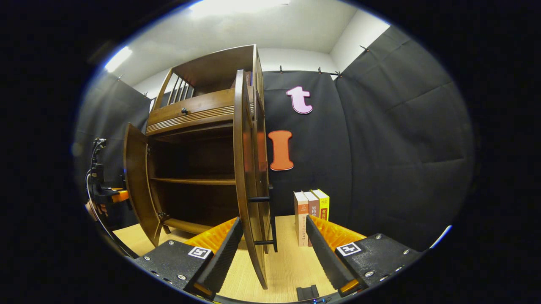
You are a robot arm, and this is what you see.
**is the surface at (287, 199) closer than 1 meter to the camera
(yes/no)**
Yes

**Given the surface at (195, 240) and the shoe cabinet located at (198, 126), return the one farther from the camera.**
shoe cabinet located at (198, 126)

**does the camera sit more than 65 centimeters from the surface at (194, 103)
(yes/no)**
No

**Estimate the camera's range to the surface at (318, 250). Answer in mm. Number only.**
83

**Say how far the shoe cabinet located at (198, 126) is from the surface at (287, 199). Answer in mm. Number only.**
605

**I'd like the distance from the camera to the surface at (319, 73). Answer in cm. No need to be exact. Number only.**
78

